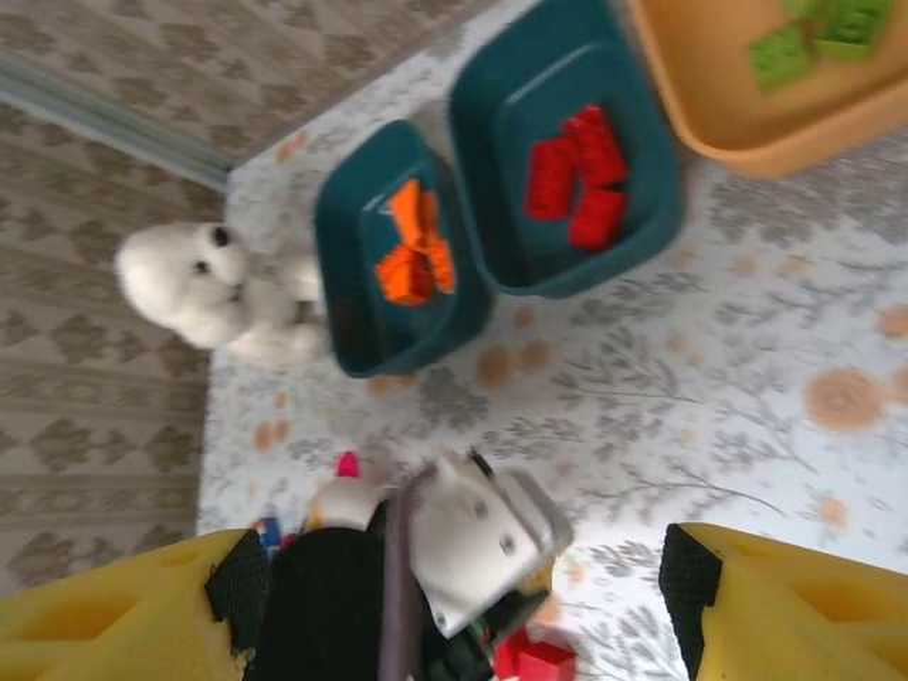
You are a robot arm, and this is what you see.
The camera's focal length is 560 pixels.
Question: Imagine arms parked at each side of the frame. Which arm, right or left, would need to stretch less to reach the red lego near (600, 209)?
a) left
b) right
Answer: b

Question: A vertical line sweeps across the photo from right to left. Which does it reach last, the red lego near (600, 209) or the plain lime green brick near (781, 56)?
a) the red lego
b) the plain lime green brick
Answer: a

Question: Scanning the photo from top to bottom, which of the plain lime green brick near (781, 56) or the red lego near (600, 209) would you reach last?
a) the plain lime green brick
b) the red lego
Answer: b

